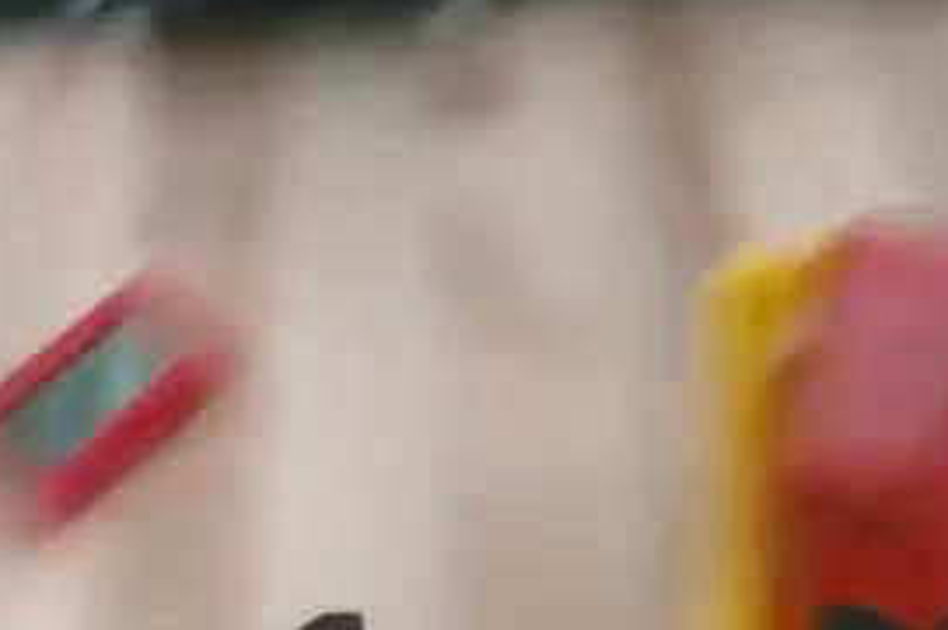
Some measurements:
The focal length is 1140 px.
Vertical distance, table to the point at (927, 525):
7 centimeters
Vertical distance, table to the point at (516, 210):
0 centimeters
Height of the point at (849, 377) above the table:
8 centimeters
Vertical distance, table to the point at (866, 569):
5 centimeters
